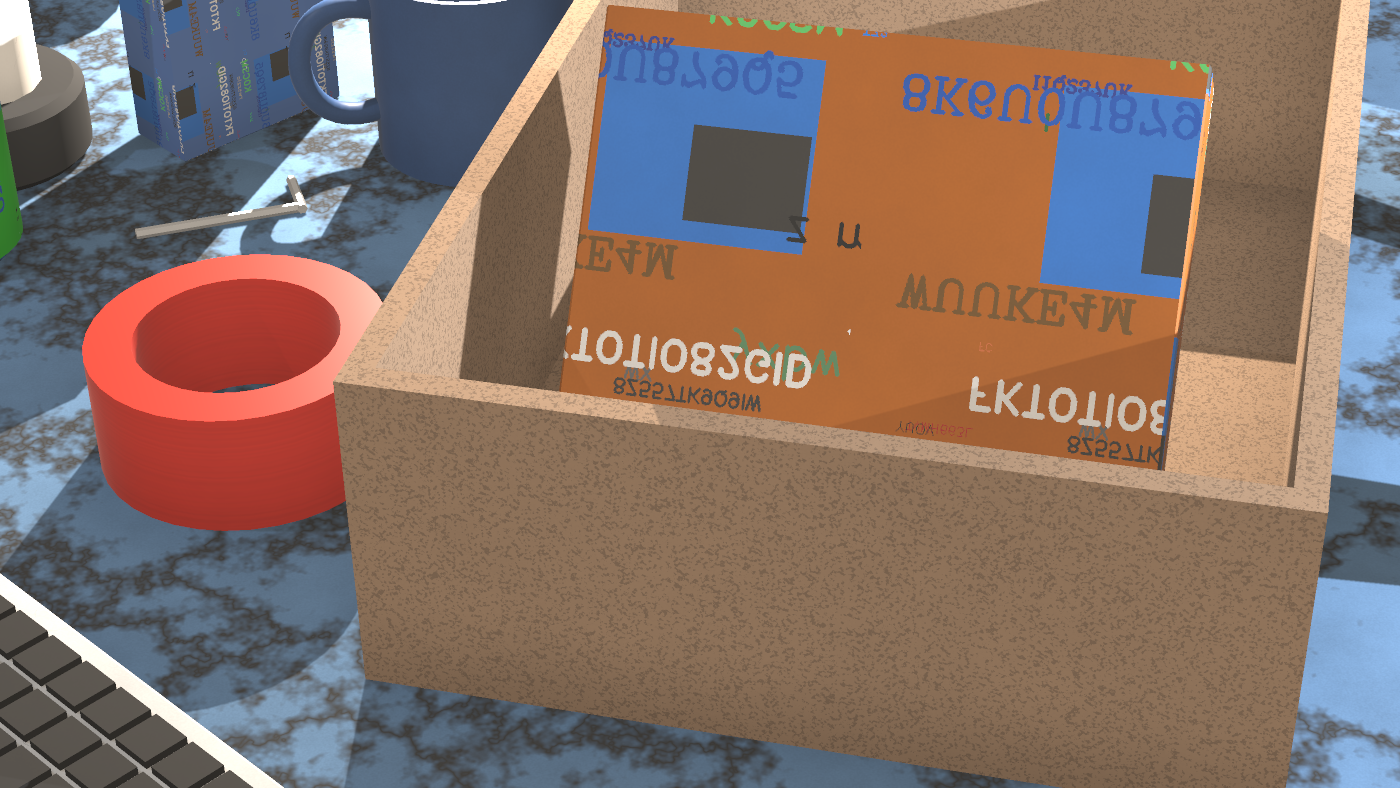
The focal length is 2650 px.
[request] How do the mug at (431, 73) and point (468, 314) compare, which is closer to the camera? Answer in JSON.
[reply] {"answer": "point (468, 314)"}
[request] How far away from the viewer does the box at (889, 233) sit? I need it in m. Roughly is fine. Answer in JSON.
[reply] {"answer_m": 0.87}
[request] What is the depth value of the hex key at (230, 217)? I need it in m. Roughly is fine. Answer in JSON.
[reply] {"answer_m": 1.12}
[request] Which one is closer to the lens, point (1191, 117) or point (1247, 161), in this image? Answer in JSON.
[reply] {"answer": "point (1191, 117)"}
[request] What depth would a depth sensor at the camera report for point (1315, 96)? I need it in m. Roughly is fine. Answer in JSON.
[reply] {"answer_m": 1.11}
